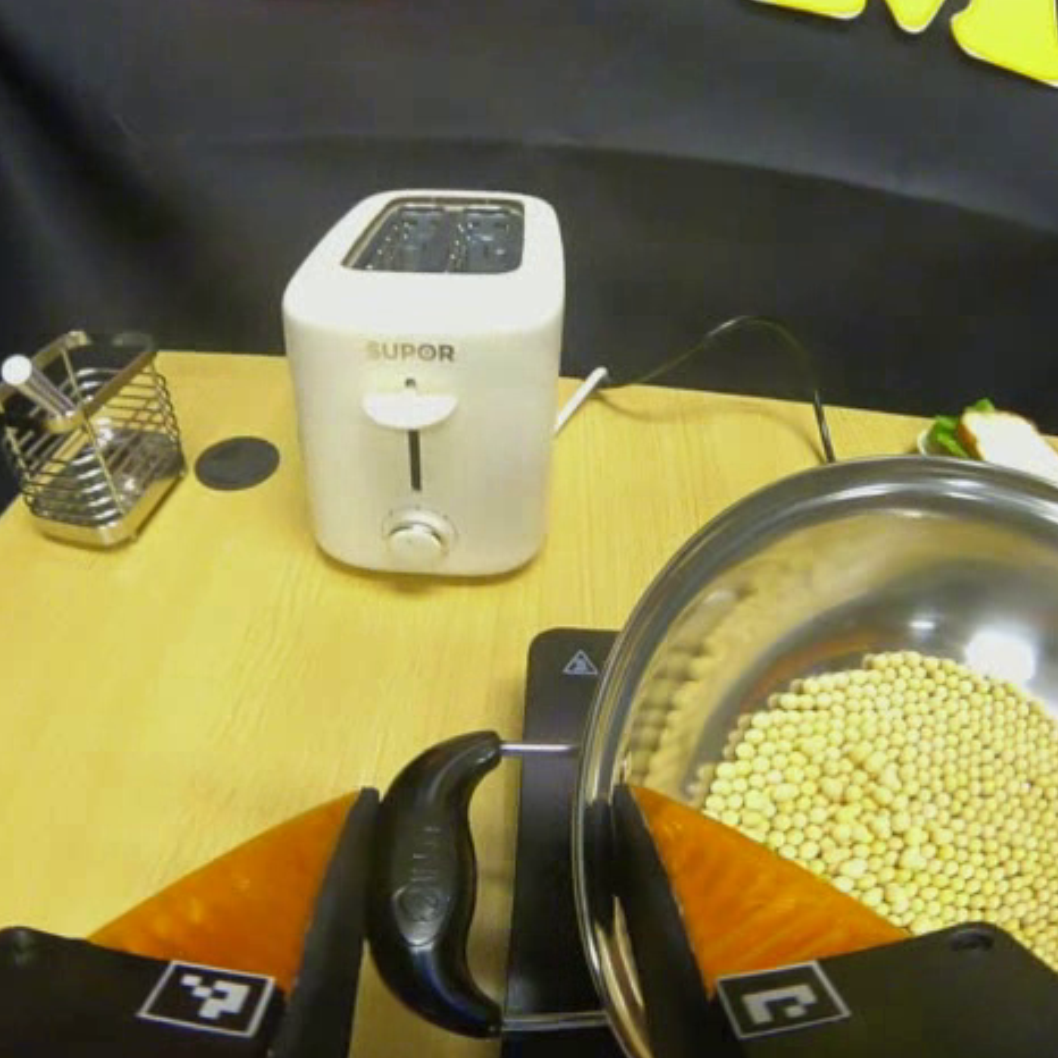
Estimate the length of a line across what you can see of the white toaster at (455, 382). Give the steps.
Real size: about 10.8 cm
Endpoints: (292, 373), (555, 388)
Size in the image = sqrt((555 - 292)^2 + (388 - 373)^2) = 263 px
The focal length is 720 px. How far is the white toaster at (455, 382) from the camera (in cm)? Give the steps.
Depth = focal length * real size / size in the image = 720 * 10.8 / 263 = 29.6 cm
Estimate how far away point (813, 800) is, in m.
0.181
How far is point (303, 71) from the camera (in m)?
0.445
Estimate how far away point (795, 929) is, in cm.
8.0
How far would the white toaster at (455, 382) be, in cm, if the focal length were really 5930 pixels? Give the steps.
Depth = focal length * real size / size in the image = 5930 * 10.8 / 263 = 243.5 cm
